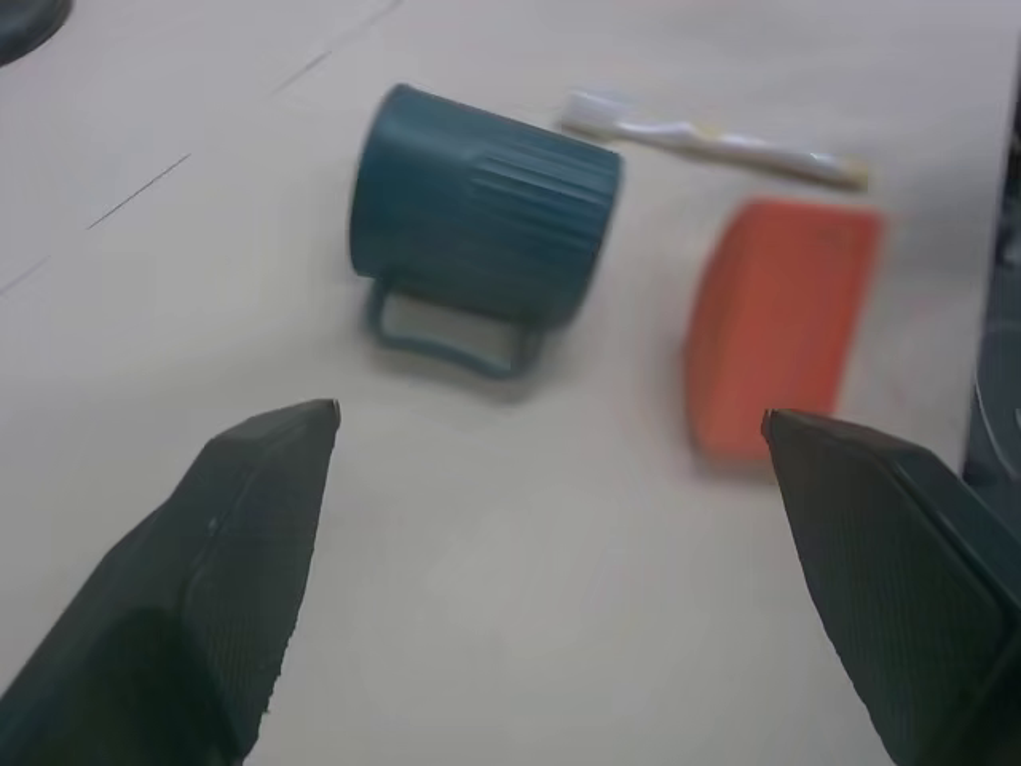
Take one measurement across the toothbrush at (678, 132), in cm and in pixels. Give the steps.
Physical span ≈ 16.9 cm
Edge pixels: (565, 107), (866, 174)
Span in the image = √((866 - 565)² + (174 - 107)²) = 308 px
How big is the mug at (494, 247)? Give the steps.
Physical span ≈ 8.9 cm
Edge pixels: (353, 201), (590, 278)
Span in the image = √((590 - 353)² + (278 - 201)²) = 249 px
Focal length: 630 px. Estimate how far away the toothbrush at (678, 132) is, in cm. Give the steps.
Distance from the camera = focal length × physical span / span in the image = 630 × 16.9 / 308 = 34.6 cm
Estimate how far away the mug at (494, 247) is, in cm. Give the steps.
Distance from the camera = focal length × physical span / span in the image = 630 × 8.9 / 249 = 22.5 cm
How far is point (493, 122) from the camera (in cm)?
22.6
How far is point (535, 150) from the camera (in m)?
0.222
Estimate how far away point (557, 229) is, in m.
0.225
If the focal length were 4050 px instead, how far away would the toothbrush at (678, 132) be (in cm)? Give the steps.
Distance from the camera = focal length × physical span / span in the image = 4050 × 16.9 / 308 = 222.2 cm
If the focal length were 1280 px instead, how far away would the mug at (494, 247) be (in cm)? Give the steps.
Distance from the camera = focal length × physical span / span in the image = 1280 × 8.9 / 249 = 45.8 cm
